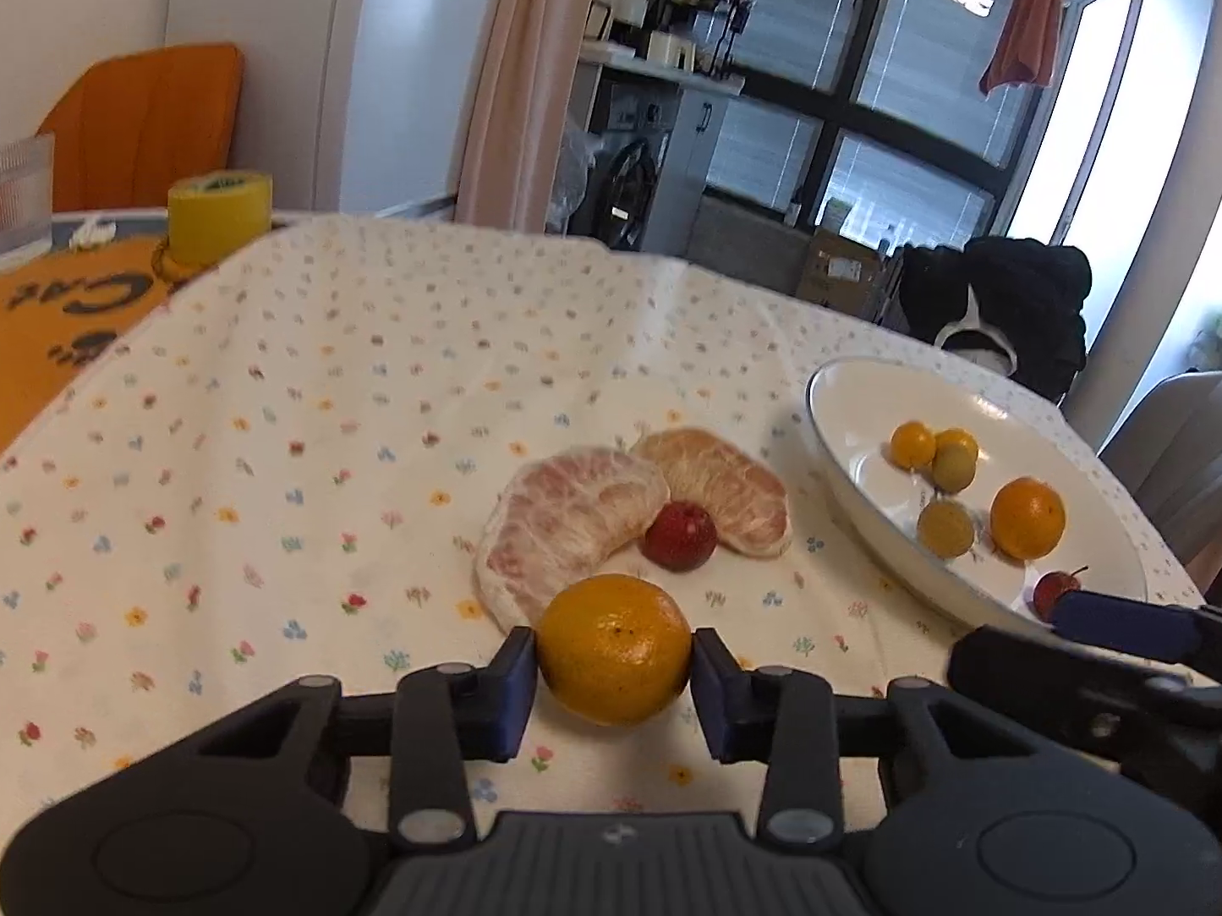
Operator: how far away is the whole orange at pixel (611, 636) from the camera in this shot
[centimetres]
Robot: 14.0 centimeters
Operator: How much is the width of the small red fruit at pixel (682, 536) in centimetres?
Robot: 2.4 centimeters
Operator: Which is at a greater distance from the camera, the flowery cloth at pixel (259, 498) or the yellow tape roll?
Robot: the yellow tape roll
